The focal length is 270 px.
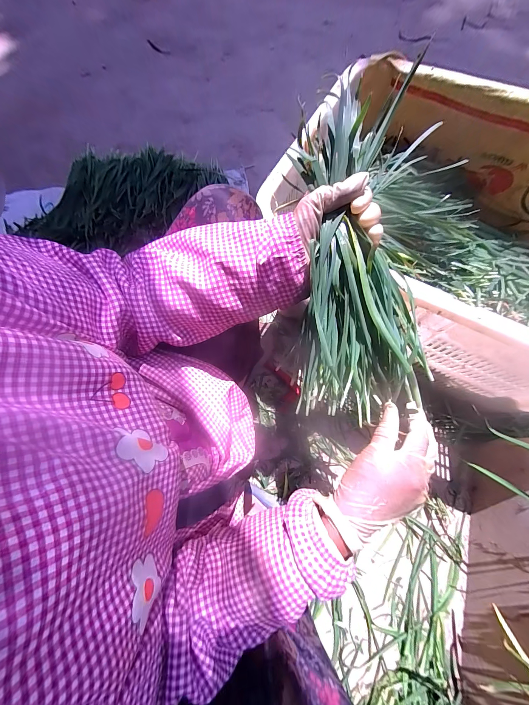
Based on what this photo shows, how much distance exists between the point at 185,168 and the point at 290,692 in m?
1.08

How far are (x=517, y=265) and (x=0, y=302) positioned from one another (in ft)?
2.75

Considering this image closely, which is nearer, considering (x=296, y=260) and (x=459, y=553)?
(x=296, y=260)

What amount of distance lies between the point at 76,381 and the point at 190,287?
5.68 inches

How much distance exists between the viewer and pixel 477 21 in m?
1.31

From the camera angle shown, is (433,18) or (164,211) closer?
(164,211)

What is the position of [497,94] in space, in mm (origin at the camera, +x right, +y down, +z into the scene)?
(430, -476, 495)

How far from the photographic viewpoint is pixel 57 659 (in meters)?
0.12

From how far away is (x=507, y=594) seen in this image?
18.06 inches

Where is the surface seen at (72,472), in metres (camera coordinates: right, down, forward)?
(-0.113, 0.071, 0.158)

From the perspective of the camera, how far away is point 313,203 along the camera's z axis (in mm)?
269

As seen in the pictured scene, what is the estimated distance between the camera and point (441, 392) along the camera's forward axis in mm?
638

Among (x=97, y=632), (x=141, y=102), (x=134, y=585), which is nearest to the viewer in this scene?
(x=97, y=632)

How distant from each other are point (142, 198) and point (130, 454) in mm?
715

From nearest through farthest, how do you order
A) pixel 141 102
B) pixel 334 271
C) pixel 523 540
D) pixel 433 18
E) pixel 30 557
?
pixel 30 557 → pixel 334 271 → pixel 523 540 → pixel 141 102 → pixel 433 18

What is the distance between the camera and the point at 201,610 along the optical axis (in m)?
0.24

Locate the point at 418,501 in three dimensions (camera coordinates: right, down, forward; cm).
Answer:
(13.6, 13.2, 23.8)

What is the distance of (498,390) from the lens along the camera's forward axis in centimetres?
50.8

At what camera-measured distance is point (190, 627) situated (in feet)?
0.78

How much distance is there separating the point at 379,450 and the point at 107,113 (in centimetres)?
152.8

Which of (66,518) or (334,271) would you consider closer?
(66,518)

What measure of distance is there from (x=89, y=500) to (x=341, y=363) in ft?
0.79

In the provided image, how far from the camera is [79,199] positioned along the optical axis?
2.403 ft
